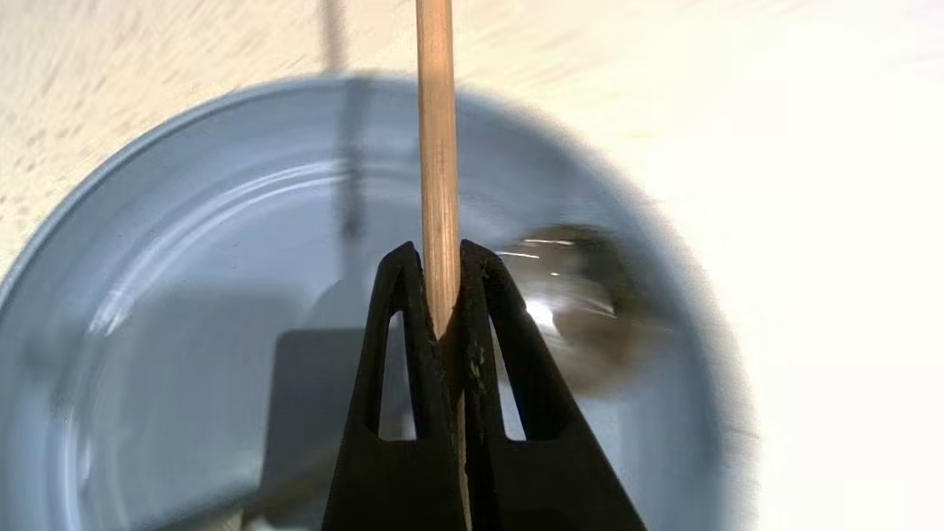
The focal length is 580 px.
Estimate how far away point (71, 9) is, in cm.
19.9
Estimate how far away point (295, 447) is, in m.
0.165
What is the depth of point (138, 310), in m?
0.168
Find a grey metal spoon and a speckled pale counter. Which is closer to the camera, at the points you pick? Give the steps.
Grey metal spoon: pixel (576, 308), depth: about 16.6 cm
Speckled pale counter: pixel (0, 74), depth: about 19.4 cm
Depths: 16.6 < 19.4
Answer: grey metal spoon
